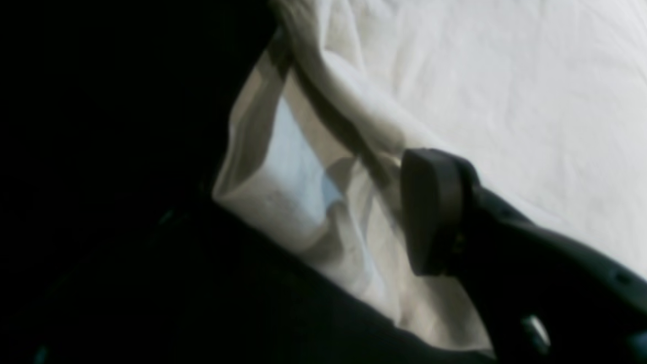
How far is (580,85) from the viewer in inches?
7.28

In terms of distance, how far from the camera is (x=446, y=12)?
15.0 cm

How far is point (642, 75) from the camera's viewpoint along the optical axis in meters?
0.21

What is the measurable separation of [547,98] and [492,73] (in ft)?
0.15

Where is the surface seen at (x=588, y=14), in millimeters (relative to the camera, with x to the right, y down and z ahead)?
(176, -112, 191)

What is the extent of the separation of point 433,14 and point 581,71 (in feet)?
0.39

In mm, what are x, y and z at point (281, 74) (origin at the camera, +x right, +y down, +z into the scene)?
(-15, -38, 107)

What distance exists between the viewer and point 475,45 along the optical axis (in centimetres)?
15.6

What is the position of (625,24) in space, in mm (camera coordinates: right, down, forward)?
(218, -114, 205)

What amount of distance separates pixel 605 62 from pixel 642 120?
0.05m

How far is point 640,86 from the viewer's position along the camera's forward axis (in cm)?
20.5

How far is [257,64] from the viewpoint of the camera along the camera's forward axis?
0.370ft

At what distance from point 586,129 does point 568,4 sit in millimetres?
81

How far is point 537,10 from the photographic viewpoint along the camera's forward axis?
174 millimetres

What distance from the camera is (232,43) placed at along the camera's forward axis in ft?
0.37

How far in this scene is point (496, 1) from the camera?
0.532ft

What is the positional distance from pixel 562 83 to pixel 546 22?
1.49 inches

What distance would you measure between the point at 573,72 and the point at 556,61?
0.053 ft
